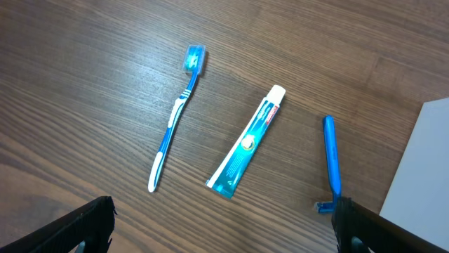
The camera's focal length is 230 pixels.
Operator: What forward advance puts the fingertips level with the toothpaste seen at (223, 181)?
Robot: roughly 14.2 cm
